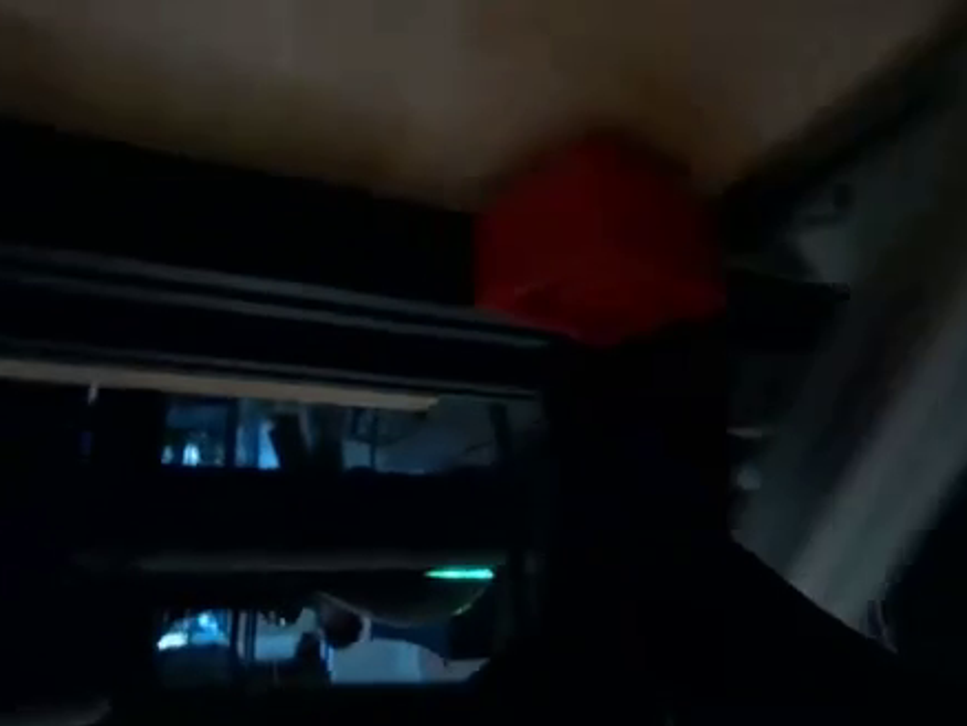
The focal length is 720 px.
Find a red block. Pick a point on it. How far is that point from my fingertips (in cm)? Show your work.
Where the fingertips would meet: at (656, 529), depth ≈ 11.0 cm
Red block: at (597, 252), depth ≈ 11.6 cm
Forward = object depth - fingertip depth = 11.6 - 11.0 = 0.6 cm
Right of the fingertips ≈ -0.9 cm
Down from the fingertips ≈ -4.4 cm
Distance = sqrt(forward^2 + right^2 + down^2) = sqrt(0.6^2 + (-0.9)^2 + (-4.4)^2) = 4.5 cm
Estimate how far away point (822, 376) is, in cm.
10.9
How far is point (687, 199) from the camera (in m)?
0.127
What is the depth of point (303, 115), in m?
0.112
